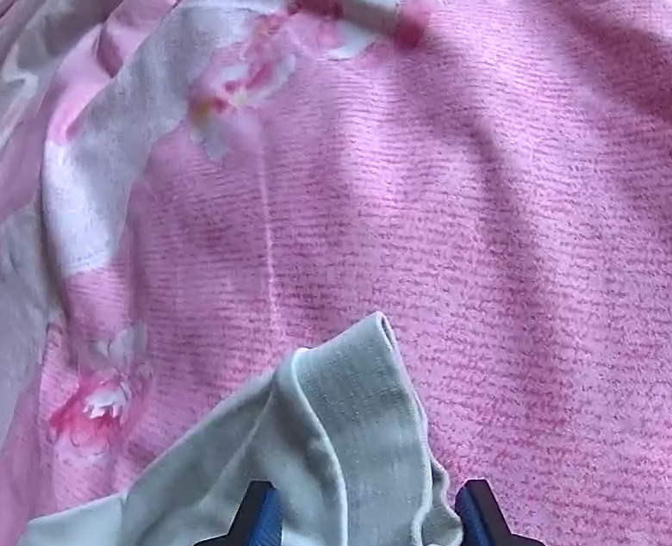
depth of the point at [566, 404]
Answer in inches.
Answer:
4.4
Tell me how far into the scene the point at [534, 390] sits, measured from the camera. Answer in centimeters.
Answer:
11.7
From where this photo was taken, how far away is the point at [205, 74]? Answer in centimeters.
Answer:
26.2
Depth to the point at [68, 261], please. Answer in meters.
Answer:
0.264
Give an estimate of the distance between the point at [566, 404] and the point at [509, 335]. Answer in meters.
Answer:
0.023
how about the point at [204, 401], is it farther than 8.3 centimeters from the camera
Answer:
Yep
